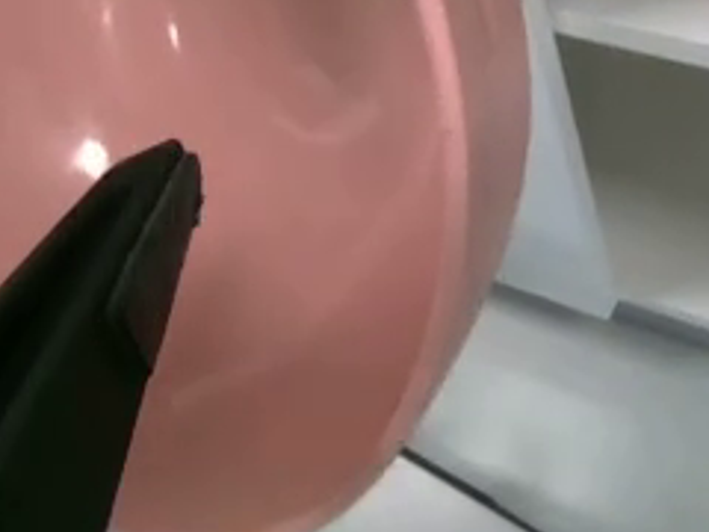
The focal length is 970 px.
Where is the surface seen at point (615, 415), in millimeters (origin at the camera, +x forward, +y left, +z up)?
(740, -204, -116)

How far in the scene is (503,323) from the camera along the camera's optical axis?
806mm

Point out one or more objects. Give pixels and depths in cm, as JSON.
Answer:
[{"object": "bowl", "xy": [119, 75], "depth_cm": 17.7}]

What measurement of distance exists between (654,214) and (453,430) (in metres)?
0.246

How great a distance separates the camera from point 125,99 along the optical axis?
17.8cm

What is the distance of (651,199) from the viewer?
66.9 centimetres

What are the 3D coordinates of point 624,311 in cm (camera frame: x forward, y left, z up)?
(70.1, -20.1, -3.5)

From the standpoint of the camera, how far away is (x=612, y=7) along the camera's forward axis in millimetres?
412

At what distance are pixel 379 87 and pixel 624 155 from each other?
553 mm

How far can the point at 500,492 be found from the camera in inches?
29.69

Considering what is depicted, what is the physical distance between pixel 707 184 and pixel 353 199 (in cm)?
54.2

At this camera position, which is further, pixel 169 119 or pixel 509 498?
pixel 509 498

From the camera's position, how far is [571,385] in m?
0.763

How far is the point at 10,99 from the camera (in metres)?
0.178

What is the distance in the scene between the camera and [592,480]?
28.75 inches

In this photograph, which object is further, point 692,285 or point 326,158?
point 692,285
